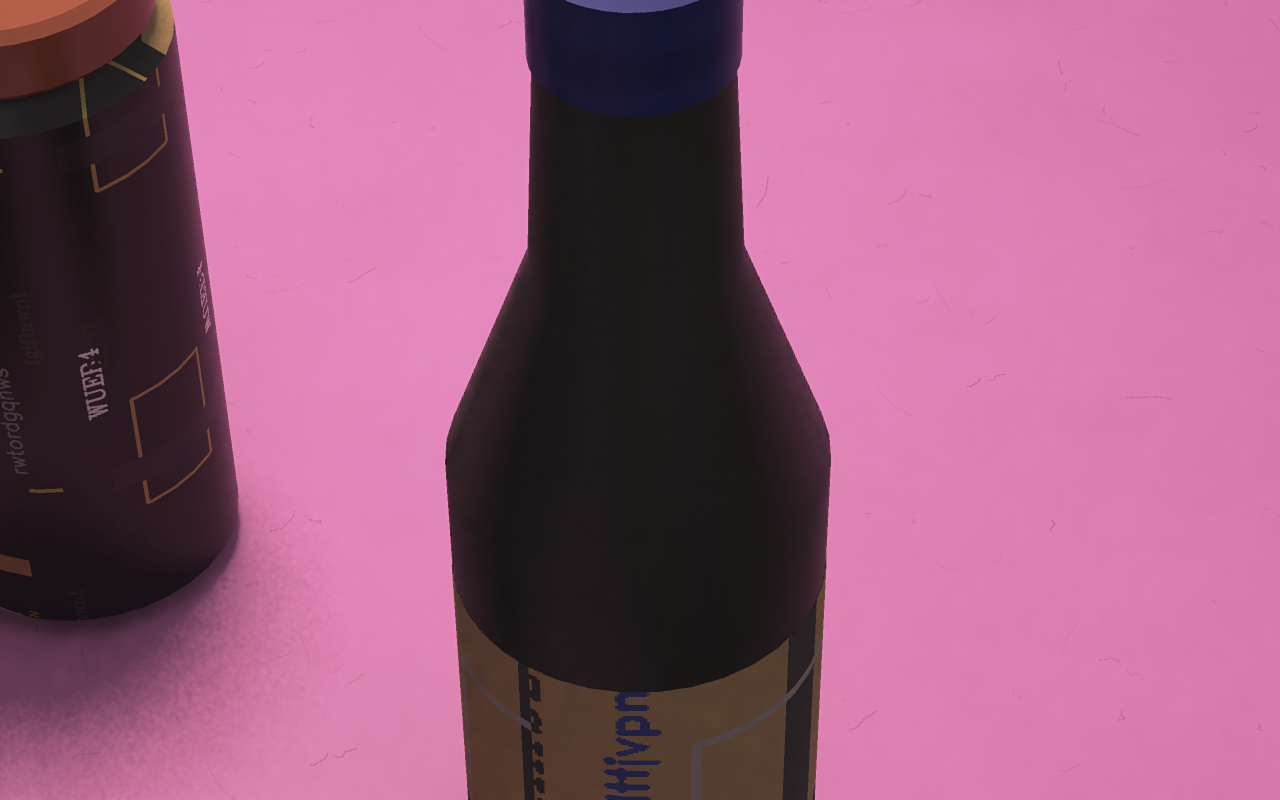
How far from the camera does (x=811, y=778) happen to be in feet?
1.67

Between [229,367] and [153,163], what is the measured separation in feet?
0.43

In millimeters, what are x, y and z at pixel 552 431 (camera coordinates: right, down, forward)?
(-13, 5, 441)

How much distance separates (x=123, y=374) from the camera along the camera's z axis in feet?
1.92

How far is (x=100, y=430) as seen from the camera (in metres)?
0.59

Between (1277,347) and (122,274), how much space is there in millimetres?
273

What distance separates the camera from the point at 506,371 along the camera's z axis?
44.6 centimetres

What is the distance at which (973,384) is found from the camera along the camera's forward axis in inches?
26.95

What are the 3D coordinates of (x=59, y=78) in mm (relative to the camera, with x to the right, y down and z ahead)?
(-104, -57, 539)

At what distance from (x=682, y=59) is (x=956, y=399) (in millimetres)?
290

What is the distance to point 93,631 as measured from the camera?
63.0cm

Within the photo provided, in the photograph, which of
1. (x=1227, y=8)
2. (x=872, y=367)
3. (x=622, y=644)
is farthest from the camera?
(x=1227, y=8)

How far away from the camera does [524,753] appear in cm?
48.2

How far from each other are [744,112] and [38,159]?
0.26 m

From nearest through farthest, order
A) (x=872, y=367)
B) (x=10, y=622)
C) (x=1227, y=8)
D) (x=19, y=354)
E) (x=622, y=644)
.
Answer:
(x=622, y=644) < (x=19, y=354) < (x=10, y=622) < (x=872, y=367) < (x=1227, y=8)

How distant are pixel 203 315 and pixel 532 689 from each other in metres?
0.16

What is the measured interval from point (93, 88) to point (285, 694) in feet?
0.46

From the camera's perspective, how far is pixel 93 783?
1.968 ft

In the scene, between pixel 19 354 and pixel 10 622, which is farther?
pixel 10 622

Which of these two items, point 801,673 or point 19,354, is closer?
point 801,673

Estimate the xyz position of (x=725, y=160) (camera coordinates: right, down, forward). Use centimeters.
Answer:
(1.2, -3.3, 42.1)

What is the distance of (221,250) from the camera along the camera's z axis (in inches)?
28.40
